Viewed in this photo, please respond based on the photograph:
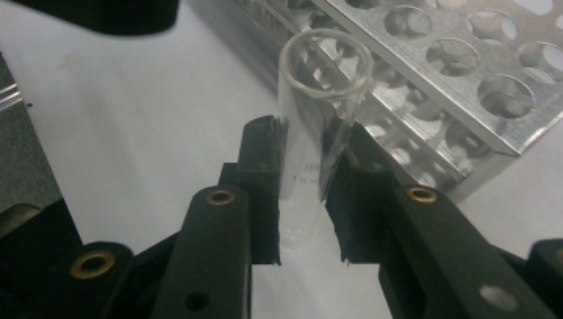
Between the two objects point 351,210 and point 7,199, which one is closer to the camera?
point 351,210

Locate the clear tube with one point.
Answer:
(321, 118)

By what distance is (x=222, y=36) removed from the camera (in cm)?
23.3

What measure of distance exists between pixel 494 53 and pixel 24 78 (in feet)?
0.91

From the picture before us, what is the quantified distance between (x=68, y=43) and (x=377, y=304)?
0.26m

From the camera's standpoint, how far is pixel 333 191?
93 mm

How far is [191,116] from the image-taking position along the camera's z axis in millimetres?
206

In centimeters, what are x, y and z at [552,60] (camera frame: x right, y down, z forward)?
(9.8, -3.6, 12.2)

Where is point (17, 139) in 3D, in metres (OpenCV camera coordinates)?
(-0.777, -0.058, 0.977)

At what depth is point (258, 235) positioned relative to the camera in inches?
3.23

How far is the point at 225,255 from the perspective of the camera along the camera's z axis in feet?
0.19

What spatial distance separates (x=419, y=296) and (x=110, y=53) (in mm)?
243

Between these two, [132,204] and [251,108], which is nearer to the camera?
[132,204]

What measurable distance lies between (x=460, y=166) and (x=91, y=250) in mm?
130

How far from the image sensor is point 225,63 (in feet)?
0.73

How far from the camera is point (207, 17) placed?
24.2 cm

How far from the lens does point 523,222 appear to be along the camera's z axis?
0.17 m

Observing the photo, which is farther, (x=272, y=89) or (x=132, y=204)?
(x=272, y=89)
